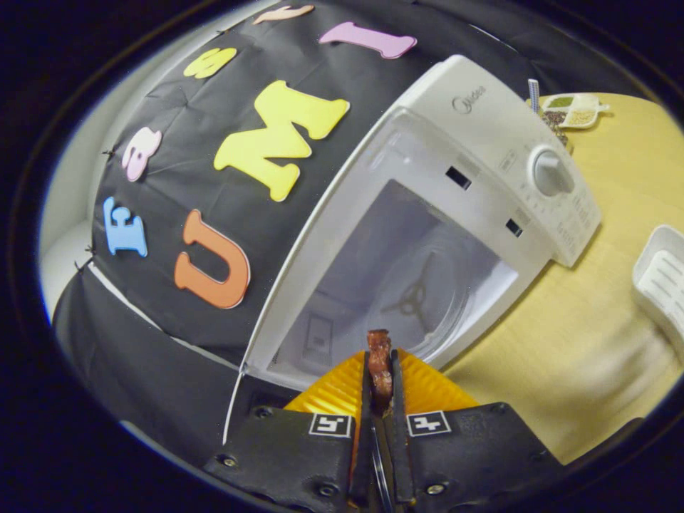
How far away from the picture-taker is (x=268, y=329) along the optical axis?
0.650ft

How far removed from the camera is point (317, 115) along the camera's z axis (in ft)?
1.705

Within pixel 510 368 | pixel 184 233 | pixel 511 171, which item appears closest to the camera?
pixel 511 171

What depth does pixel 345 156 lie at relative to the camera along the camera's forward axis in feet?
1.844

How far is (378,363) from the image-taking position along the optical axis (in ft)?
0.365

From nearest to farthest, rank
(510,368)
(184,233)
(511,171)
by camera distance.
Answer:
1. (511,171)
2. (510,368)
3. (184,233)

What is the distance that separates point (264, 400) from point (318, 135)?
0.656 m

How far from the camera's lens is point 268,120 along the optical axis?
0.532 meters

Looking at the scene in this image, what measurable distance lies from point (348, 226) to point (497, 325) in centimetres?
24.9

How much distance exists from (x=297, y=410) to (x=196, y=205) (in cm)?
75.5

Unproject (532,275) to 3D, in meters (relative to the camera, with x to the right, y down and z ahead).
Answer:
(0.217, 0.023, 0.193)

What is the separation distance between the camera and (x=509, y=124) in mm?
92

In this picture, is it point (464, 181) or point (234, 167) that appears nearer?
point (464, 181)

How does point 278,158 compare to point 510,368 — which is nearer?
point 510,368

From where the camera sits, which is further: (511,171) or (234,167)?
(234,167)

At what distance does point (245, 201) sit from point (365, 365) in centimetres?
64.1

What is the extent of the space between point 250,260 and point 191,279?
0.878ft

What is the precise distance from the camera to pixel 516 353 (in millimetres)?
183

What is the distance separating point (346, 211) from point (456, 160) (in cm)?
8.4

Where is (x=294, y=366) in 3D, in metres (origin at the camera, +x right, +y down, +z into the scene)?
(-0.063, 0.151, 0.246)

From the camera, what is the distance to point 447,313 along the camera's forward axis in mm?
280

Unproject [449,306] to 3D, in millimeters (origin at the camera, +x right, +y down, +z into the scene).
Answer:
(147, 77, 281)

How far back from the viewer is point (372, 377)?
0.338ft
